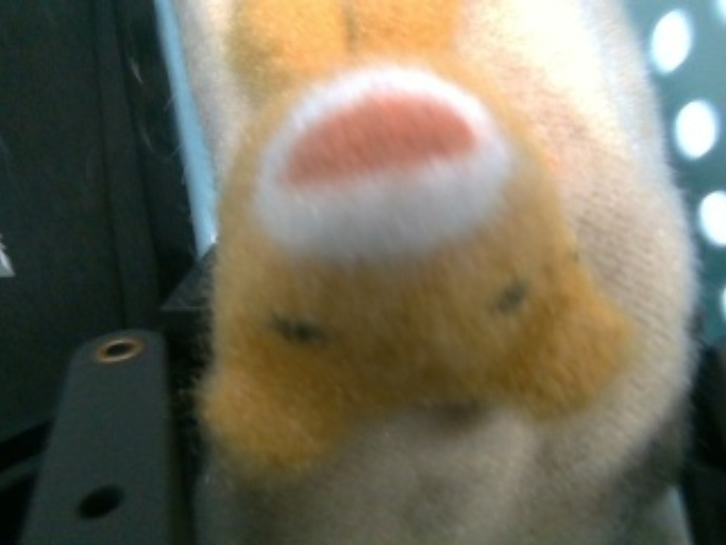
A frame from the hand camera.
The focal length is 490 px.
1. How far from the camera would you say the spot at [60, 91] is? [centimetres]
8.7
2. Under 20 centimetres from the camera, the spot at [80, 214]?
Yes.
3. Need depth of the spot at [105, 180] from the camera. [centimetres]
9.0
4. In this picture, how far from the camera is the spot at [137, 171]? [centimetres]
9.7
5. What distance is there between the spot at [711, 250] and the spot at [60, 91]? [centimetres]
13.9
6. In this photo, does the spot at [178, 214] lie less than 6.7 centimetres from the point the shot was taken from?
No.
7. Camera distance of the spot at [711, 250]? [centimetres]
11.1
